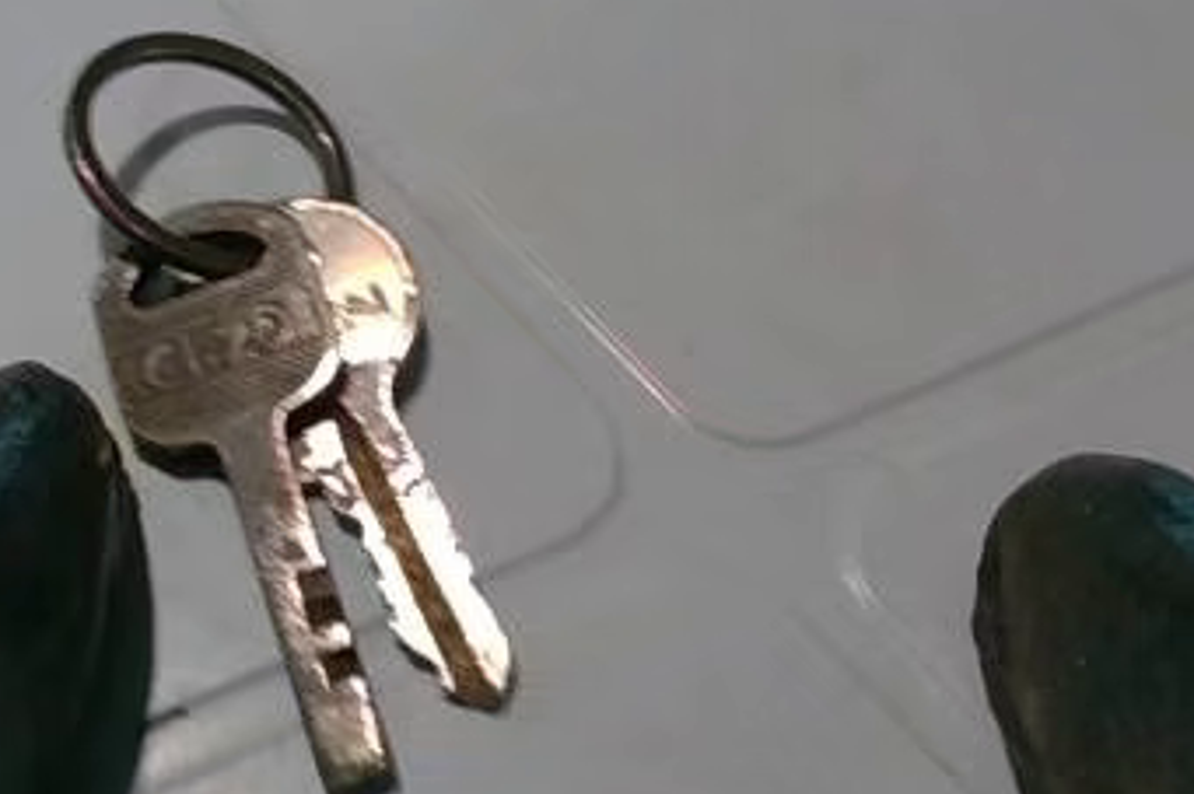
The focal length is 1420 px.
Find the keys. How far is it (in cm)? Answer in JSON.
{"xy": [278, 424], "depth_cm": 10.7}
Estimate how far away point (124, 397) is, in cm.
10.8
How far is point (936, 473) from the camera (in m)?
0.113
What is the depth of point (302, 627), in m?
0.100
